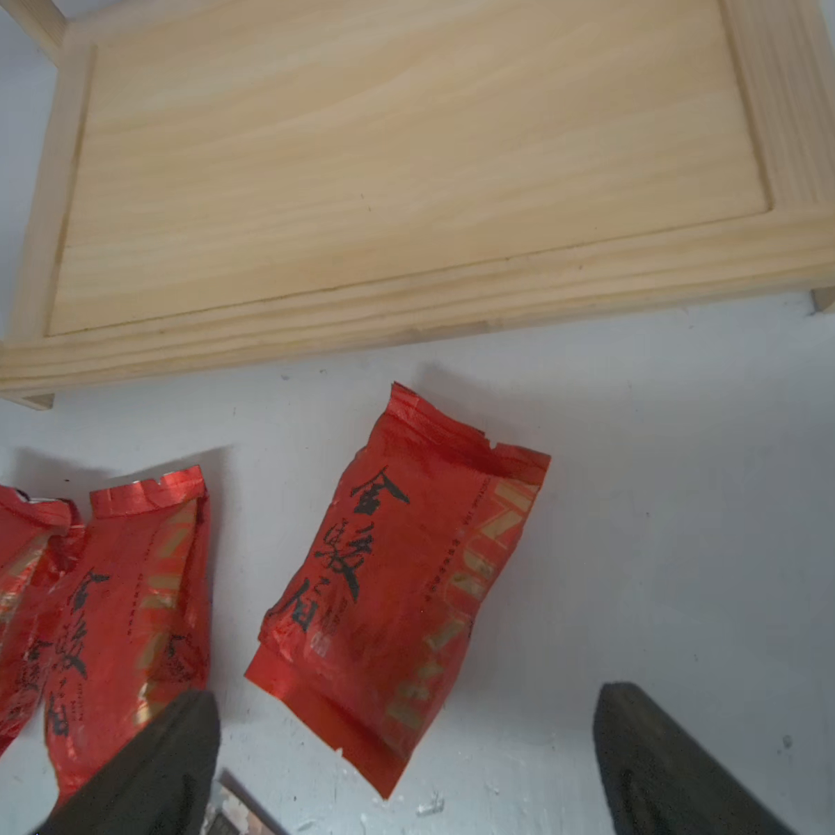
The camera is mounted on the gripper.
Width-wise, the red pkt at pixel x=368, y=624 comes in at 5 centimetres.
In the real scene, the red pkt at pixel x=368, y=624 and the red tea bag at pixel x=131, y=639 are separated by 8 centimetres, point to point.
